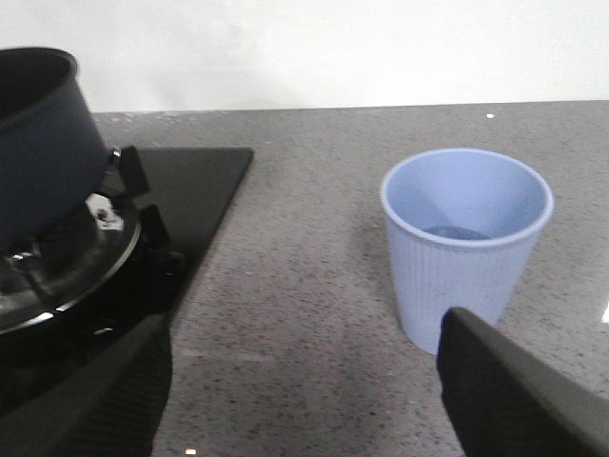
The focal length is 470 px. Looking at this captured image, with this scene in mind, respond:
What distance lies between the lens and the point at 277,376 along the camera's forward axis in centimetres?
29.0

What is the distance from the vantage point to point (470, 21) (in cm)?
47.6

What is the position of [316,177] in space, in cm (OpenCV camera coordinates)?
(1.4, -3.9, 45.4)

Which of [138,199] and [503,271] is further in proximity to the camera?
[138,199]

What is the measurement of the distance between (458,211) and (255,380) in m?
0.16

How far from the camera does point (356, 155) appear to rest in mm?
475

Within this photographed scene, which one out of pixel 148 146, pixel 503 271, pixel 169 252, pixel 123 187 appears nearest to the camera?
pixel 503 271

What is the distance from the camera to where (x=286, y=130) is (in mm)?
526

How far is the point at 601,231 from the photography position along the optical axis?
35.8cm

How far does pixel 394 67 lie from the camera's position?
0.52 meters

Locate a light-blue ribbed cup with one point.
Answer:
(467, 239)

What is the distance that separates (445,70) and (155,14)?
32.3cm

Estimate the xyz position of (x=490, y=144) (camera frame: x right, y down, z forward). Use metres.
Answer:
(0.187, -0.072, 0.465)

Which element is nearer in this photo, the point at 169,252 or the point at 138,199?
the point at 169,252

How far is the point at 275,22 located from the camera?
1.655 ft

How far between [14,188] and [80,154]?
5.2 centimetres

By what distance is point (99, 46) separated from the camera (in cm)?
54.9

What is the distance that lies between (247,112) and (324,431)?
40.2 cm
